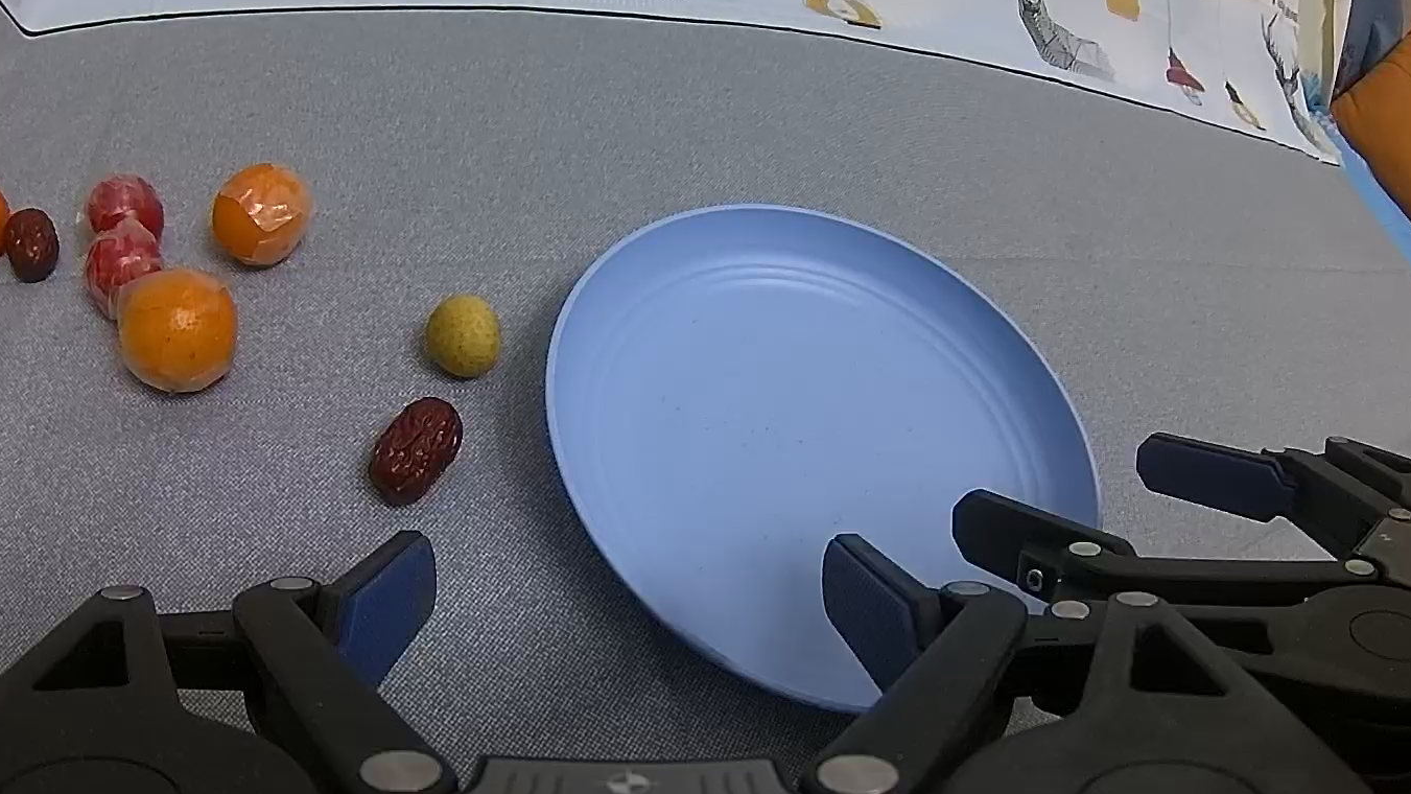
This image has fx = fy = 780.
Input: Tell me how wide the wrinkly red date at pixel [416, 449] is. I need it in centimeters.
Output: Just about 2.0 cm.
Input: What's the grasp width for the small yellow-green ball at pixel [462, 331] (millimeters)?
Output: It measures about 24 mm.
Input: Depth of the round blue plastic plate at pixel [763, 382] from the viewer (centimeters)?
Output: The depth is 27.6 cm.
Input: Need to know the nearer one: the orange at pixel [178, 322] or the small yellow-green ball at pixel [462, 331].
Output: The orange is in front.
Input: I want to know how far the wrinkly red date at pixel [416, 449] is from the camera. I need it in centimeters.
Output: The wrinkly red date at pixel [416, 449] sits about 21.5 cm away.
